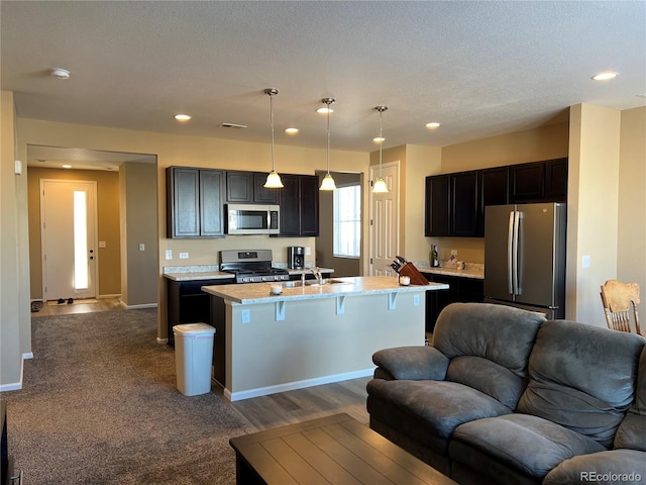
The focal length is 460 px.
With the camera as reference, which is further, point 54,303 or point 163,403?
point 54,303

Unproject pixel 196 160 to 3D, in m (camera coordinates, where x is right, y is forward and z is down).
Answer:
(-1.72, 6.23, -1.12)

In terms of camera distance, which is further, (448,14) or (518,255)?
(518,255)

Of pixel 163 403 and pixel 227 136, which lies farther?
pixel 227 136

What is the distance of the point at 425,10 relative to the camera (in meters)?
2.60

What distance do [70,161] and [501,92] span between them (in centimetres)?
716

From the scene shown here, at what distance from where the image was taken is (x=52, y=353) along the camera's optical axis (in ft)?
17.9

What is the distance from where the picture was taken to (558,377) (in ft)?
8.52

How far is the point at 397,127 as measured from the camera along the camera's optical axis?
18.6 ft

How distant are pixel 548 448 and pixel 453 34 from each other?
2.43 metres

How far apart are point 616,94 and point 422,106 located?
1765 millimetres

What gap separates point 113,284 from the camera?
31.9 ft

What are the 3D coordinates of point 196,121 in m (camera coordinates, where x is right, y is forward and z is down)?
(-1.46, 5.30, -1.39)

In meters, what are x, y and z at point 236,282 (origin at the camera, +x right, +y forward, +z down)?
(-1.10, 5.86, 0.51)

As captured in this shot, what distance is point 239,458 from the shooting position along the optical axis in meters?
2.22

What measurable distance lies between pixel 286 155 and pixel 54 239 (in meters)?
5.43

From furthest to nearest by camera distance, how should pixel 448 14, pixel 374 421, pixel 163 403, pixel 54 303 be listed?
pixel 54 303, pixel 163 403, pixel 374 421, pixel 448 14

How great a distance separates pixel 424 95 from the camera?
4301mm

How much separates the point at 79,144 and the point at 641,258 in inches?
253

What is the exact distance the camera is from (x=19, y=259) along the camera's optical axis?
16.5 ft

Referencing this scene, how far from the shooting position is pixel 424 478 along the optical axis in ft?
6.32

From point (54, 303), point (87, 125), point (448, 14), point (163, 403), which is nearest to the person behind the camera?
point (448, 14)

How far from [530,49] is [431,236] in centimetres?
415
